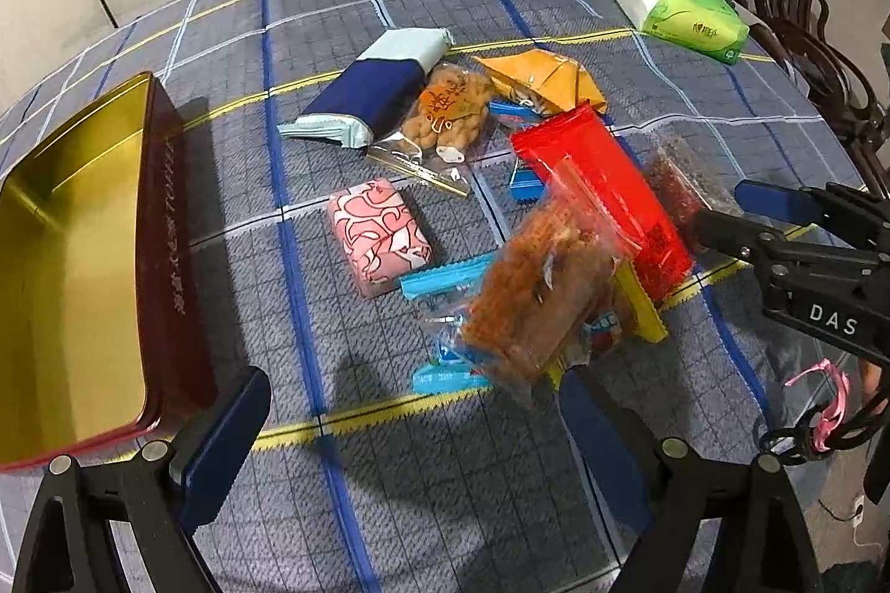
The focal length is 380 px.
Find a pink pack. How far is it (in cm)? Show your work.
Position in the image: (381, 235)
Edges: (343, 249), (414, 219)
Size in pixels = sqrt((414 - 343)^2 + (249 - 219)^2) = 77 px
Physical size ≈ 3.3 cm
Distance = focal length * physical size / size in pixels = 380 * 3.3 / 77 = 16.3 cm
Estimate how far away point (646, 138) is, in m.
0.213
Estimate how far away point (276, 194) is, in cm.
20.0
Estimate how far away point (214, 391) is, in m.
0.151
